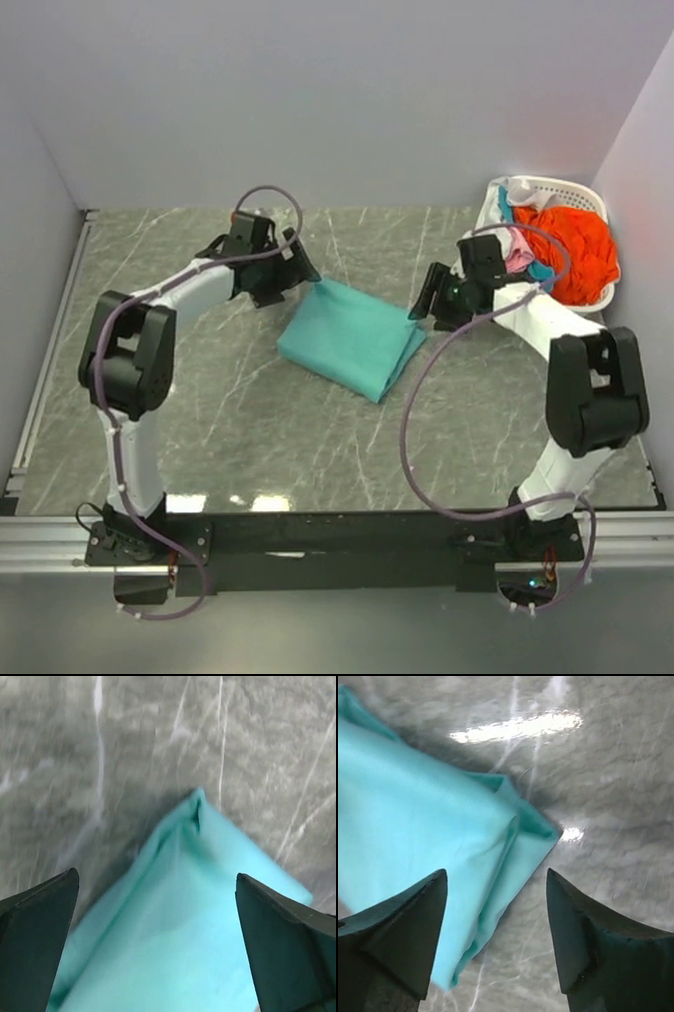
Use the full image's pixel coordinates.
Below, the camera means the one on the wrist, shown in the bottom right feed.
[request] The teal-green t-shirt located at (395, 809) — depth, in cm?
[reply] 21.0 centimetres.
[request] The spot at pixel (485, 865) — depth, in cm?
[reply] 17.9 centimetres.
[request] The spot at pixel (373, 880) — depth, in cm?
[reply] 24.5 centimetres.
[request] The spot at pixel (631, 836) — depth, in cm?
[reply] 17.0 centimetres.
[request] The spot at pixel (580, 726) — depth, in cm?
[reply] 16.0 centimetres.
